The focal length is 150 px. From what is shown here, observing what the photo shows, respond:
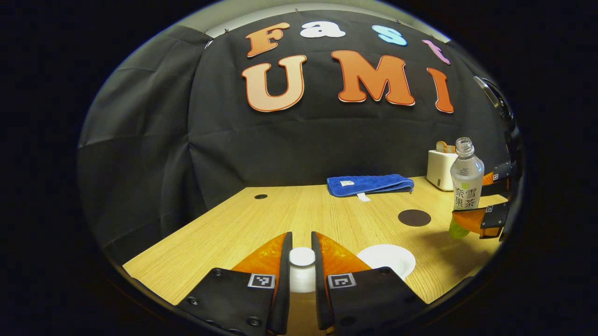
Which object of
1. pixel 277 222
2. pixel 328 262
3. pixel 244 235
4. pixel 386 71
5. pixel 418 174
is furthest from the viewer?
pixel 418 174

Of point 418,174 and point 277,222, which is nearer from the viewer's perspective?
point 277,222

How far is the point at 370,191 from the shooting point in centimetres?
52.2

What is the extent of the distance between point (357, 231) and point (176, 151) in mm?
783

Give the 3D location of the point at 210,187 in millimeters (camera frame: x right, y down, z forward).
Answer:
(-477, 105, 693)

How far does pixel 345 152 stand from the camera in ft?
2.07

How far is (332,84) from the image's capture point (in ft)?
1.77

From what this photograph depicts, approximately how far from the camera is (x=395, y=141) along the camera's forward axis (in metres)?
0.56

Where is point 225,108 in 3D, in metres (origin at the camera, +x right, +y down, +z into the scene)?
(-0.367, -0.351, 0.613)

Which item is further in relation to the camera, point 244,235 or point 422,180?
point 422,180

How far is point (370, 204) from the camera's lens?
44.2 cm

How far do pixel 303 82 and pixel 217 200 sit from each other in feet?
2.64

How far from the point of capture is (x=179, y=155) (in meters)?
0.54

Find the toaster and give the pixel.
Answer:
(440, 169)

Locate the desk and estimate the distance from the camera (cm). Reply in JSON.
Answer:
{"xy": [224, 228], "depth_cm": 34.2}

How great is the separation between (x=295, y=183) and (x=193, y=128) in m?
0.62

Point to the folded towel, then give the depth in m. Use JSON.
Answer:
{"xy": [370, 184], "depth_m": 0.546}

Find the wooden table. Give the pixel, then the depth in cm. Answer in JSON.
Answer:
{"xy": [261, 219], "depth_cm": 40.6}

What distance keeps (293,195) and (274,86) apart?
22.17 inches

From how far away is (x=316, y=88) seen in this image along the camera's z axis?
21.93 inches

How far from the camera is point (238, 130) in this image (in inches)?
25.50

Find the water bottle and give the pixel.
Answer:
(466, 179)

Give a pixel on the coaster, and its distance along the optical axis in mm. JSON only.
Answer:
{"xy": [414, 218], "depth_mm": 290}
